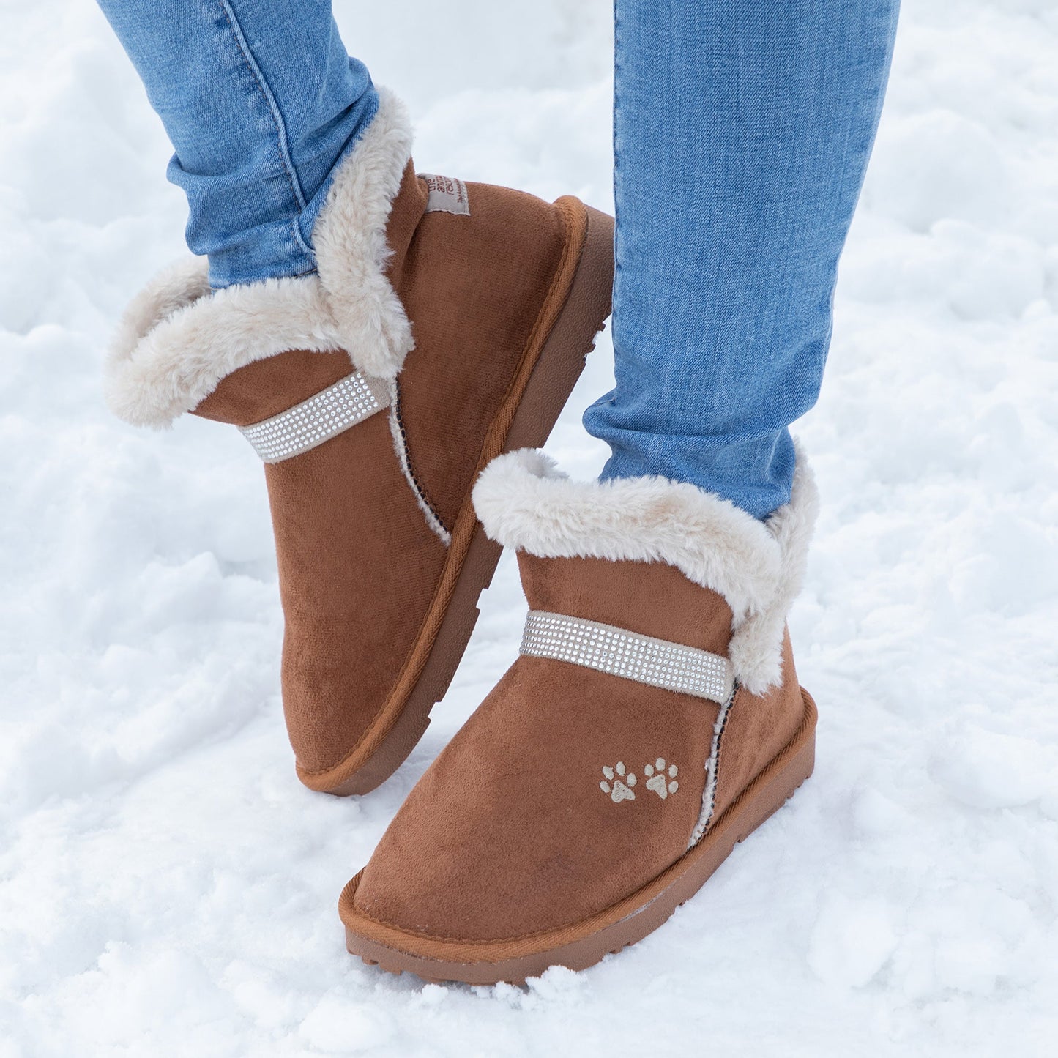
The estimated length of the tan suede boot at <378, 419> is 268 millimeters.
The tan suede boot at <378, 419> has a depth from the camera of 651 millimeters.
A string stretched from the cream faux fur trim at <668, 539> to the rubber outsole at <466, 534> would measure 121 millimeters.
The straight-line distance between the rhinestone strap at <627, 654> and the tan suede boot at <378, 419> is 141 millimeters.
